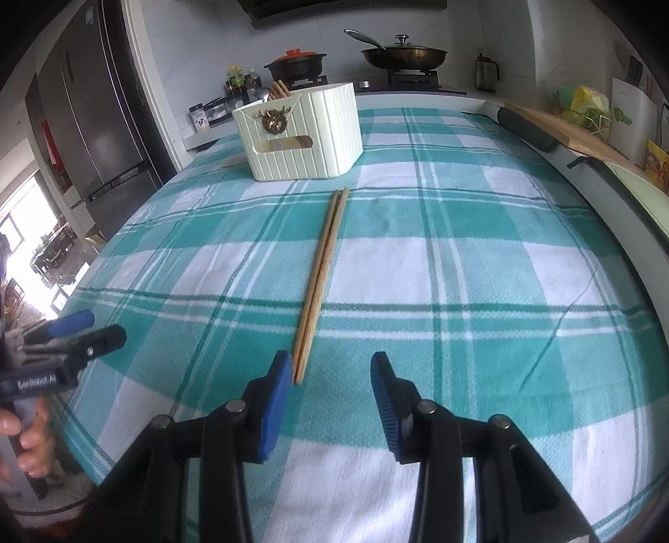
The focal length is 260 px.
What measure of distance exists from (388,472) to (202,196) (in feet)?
1.50

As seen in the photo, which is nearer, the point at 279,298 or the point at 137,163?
the point at 279,298

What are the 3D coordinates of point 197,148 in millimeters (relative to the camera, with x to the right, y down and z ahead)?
(-497, -531, 768)

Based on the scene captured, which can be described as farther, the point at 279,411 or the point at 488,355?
the point at 488,355

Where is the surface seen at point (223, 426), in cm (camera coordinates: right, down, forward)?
(-3.2, 4.2, 6.5)

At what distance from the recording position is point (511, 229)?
208 millimetres

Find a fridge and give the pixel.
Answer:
(96, 117)

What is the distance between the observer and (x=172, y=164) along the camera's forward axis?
74.6cm

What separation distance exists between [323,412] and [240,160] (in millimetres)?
531

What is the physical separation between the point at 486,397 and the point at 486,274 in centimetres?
10.1

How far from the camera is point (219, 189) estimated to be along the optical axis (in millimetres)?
390

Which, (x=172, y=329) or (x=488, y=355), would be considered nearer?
(x=488, y=355)

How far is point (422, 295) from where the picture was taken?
0.591 feet

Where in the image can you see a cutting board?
(556, 125)

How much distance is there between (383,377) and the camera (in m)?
0.10

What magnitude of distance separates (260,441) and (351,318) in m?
0.12

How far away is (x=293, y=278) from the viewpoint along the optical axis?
214mm

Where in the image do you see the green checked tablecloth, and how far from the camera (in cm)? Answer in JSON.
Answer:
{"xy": [460, 250], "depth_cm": 20.2}

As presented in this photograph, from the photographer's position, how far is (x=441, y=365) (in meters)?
0.14

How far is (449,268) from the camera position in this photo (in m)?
0.19
